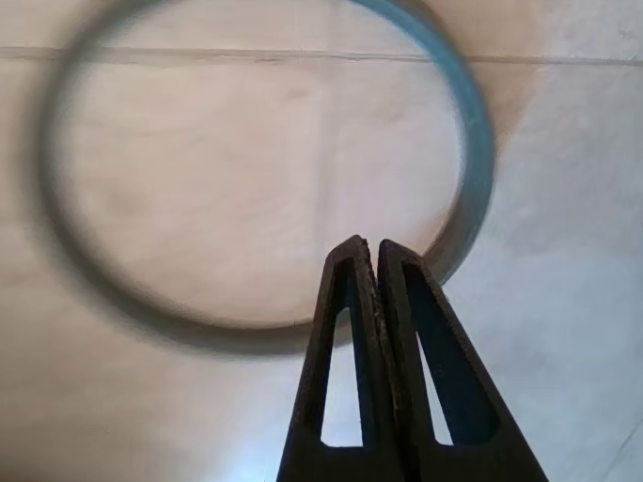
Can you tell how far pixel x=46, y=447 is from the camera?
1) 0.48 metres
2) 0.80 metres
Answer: 1
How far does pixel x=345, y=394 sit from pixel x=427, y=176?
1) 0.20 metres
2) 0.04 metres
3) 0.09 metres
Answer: 1
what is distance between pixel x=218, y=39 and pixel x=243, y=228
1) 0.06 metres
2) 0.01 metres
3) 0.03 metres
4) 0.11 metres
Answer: 4
